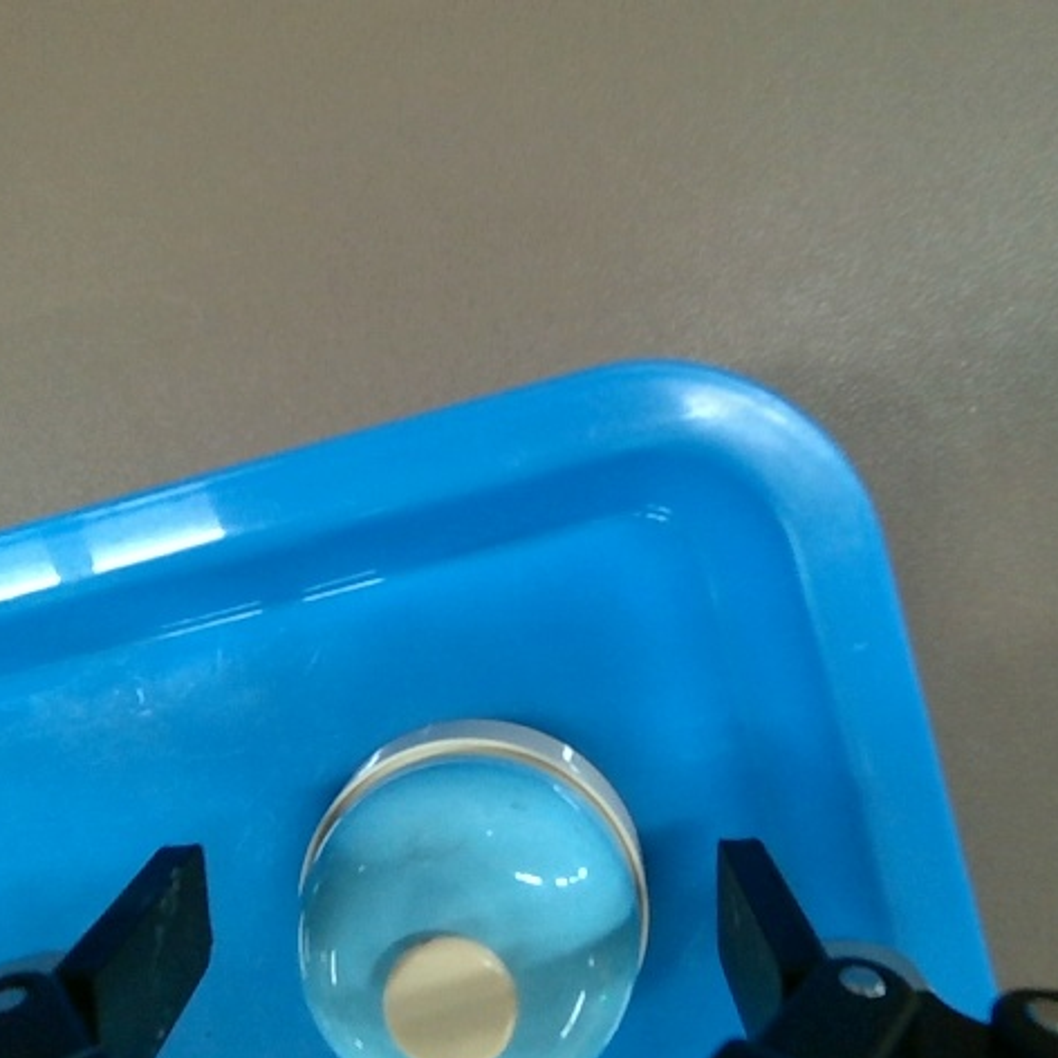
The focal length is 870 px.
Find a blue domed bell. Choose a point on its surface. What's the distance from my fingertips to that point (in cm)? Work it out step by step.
Where the fingertips would meet: at (461, 857), depth: about 16.4 cm
Blue domed bell: at (471, 886), depth: about 13.3 cm
Forward = object depth - fingertip depth = 13.3 - 16.4 = -3.1 cm
Right of the fingertips: about 0.4 cm
Down from the fingertips: about -0.7 cm
Straight-line distance = sqrt(forward^2 + right^2 + down^2) = sqrt((-3.1)^2 + 0.4^2 + (-0.7)^2) = 3.2 cm
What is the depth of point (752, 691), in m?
0.160
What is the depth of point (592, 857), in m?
0.141
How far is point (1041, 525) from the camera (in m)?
0.161
